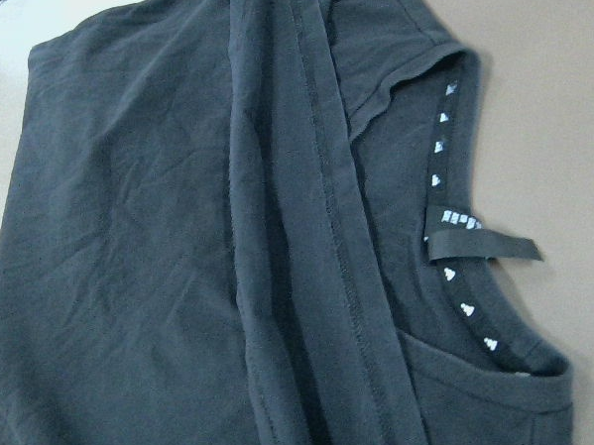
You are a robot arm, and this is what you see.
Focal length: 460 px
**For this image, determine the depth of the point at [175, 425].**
27.2 centimetres.

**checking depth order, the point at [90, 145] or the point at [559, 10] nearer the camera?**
The point at [559, 10].

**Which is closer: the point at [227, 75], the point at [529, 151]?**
The point at [529, 151].

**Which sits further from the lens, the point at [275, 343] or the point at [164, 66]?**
The point at [164, 66].

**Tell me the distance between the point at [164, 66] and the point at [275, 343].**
26.6 centimetres.

